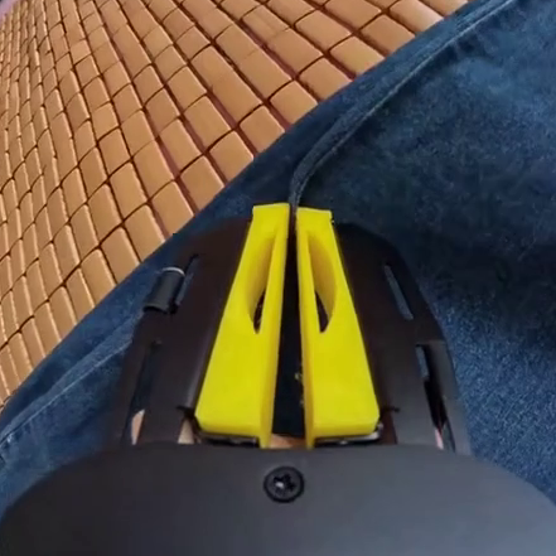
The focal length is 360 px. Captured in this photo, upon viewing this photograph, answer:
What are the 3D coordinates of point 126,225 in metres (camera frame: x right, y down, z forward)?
(-0.118, -0.037, 0.260)

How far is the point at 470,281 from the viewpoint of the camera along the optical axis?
15.8 centimetres

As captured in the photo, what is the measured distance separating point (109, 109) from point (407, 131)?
0.920 feet

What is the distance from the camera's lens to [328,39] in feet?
0.713

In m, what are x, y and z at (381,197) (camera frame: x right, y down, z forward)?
(0.054, -0.041, 0.175)

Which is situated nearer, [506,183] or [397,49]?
[506,183]

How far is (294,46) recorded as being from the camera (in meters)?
0.227

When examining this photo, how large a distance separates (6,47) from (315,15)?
0.639 m

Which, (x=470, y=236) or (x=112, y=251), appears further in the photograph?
(x=112, y=251)

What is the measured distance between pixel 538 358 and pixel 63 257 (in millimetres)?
349

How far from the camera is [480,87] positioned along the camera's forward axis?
15.9 cm

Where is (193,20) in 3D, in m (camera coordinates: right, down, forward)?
(-0.086, -0.241, 0.275)

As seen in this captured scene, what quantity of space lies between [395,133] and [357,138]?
0.071 feet

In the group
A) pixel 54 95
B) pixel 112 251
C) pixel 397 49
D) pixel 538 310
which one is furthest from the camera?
pixel 54 95

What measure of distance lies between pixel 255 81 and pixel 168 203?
11.2 cm

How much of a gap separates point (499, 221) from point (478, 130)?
0.168 feet

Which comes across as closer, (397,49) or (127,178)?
(397,49)

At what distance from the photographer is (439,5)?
0.188m

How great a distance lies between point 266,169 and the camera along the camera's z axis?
20.6 cm

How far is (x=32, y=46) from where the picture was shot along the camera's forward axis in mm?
401

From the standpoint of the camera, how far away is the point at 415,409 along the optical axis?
0.221 feet

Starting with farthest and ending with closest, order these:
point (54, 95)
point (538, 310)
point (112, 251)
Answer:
point (54, 95) → point (112, 251) → point (538, 310)

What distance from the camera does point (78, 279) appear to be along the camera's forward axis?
276mm
